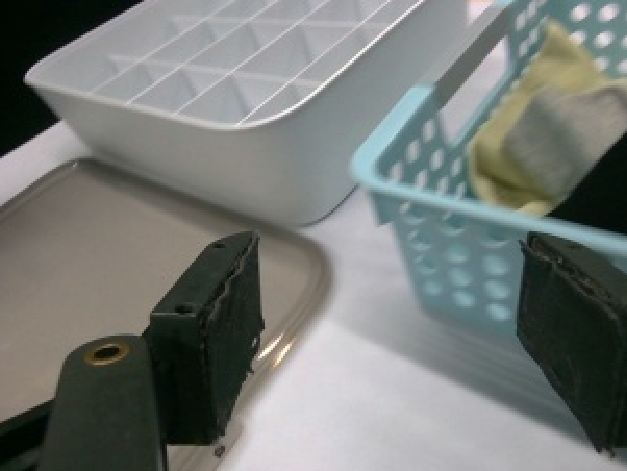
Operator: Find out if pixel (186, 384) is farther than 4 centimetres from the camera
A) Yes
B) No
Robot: A
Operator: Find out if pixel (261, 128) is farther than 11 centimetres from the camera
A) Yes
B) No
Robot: A
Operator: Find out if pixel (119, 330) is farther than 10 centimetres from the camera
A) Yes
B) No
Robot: A
